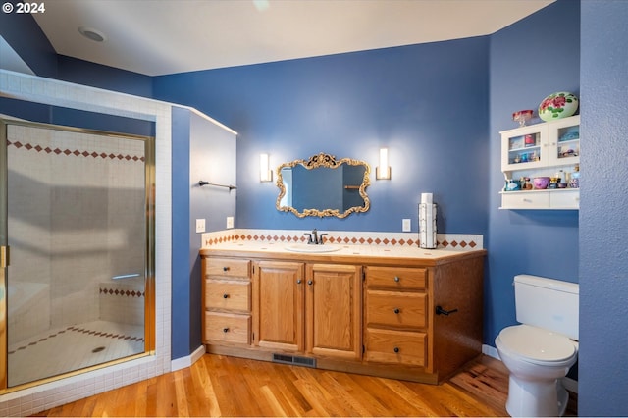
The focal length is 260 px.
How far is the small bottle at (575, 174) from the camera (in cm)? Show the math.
Edges: (575, 164), (573, 188)
Physical size ≈ 15.2 cm
Apparent size = sqrt((575 - 573)^2 + (188 - 164)^2) = 24 px
Distance from the camera = focal length * physical size / apparent size = 260 * 15.2 / 24 = 164.7 cm
